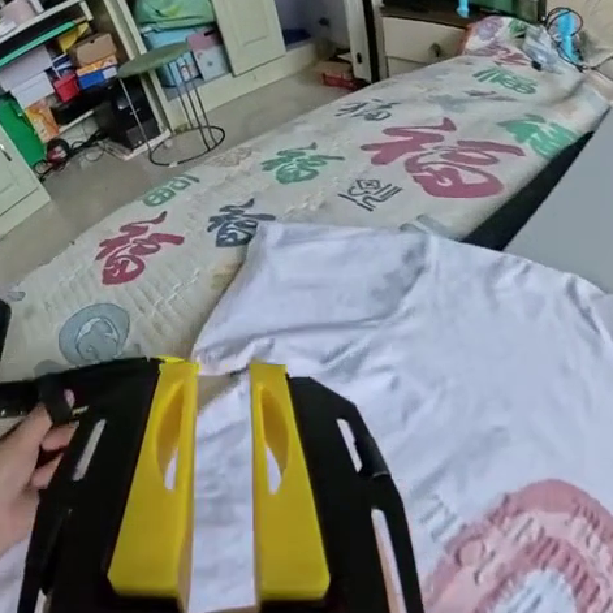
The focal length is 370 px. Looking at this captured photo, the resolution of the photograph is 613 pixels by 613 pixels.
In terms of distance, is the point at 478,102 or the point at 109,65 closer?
the point at 478,102

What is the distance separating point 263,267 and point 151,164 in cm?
293.5

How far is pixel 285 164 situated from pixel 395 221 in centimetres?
36.0

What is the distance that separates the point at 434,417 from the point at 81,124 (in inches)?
165.46

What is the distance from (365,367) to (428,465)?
145 mm

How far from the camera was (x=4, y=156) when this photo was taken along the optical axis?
232.8 centimetres

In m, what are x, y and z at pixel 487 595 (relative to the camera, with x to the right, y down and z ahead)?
(0.208, 0.280, 0.287)

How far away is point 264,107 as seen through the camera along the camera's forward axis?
3460mm

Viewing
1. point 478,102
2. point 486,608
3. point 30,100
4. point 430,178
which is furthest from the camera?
point 30,100

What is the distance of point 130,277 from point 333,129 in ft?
2.379

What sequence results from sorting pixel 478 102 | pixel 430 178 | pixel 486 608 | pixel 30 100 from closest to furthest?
1. pixel 486 608
2. pixel 430 178
3. pixel 478 102
4. pixel 30 100

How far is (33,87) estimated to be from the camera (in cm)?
241.3

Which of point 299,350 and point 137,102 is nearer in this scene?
point 299,350

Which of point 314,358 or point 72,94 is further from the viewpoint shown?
point 72,94

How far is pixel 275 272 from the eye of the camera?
1.957ft

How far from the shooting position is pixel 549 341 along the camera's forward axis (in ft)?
1.576

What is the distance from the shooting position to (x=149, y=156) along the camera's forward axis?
309.1cm

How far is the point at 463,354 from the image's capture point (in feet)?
1.562

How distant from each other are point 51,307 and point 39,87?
3.223 meters

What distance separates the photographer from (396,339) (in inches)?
19.71

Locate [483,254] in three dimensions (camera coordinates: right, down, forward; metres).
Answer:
(0.296, -0.093, 0.594)

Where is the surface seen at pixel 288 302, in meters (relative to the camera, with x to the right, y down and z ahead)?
(-0.027, -0.006, 0.565)

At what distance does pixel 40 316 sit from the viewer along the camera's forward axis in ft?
2.165
